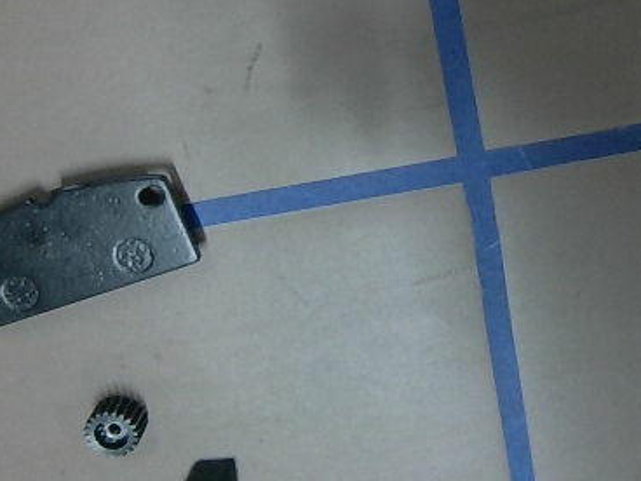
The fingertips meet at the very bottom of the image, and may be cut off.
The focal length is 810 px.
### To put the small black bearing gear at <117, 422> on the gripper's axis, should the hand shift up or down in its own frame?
Down

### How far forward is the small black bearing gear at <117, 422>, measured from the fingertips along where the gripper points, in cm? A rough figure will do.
Approx. 15 cm

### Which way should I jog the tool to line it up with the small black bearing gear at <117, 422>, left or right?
Left

